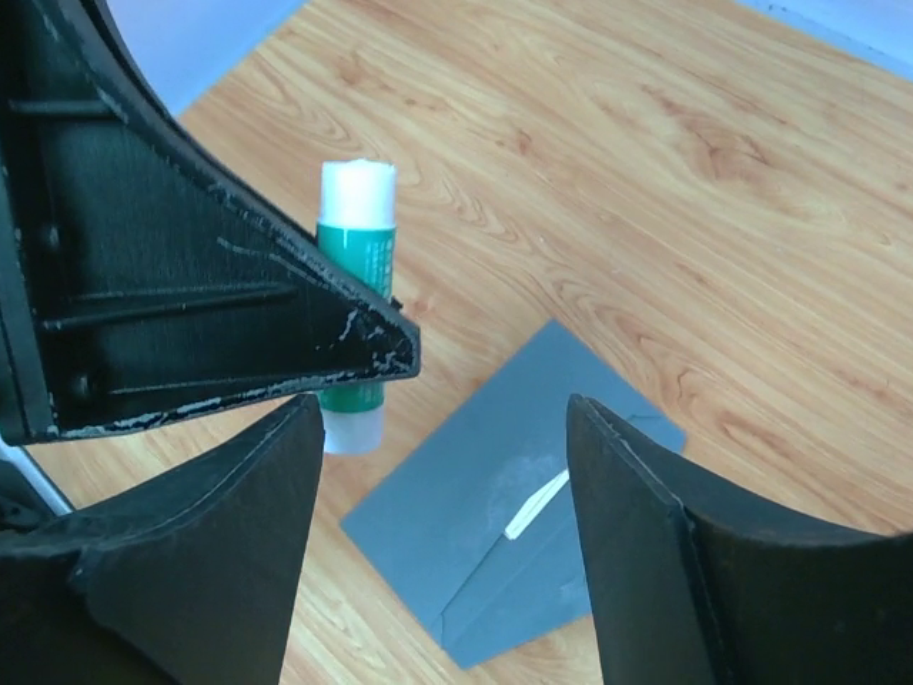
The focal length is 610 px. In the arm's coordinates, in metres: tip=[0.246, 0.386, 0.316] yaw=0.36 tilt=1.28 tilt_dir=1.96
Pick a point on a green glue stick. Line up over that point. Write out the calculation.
Green glue stick: pixel (358, 181)
Going straight down, the gripper lands at: (485, 532)
Offset right in the image ~ -0.010 m
Offset up in the image ~ 0.047 m
Image right, in the arm's axes = (cos(yaw), sin(yaw)) = (cos(0.36), sin(0.36)) = (0.936, 0.352)
Image up, in the arm's axes = (-sin(yaw), cos(yaw)) = (-0.352, 0.936)
Move = offset right * image right + offset up * image up = -0.010 * (0.936, 0.352) + 0.047 * (-0.352, 0.936) = (-0.026, 0.040) m
Goal = tip + move = (0.246, 0.386) + (-0.026, 0.040) = (0.220, 0.426) m
Distance to move = sqrt((-0.026)**2 + 0.040**2) = 0.048 m
Already lined up (within 0.02 m)? 0.048 >= 0.02, so no
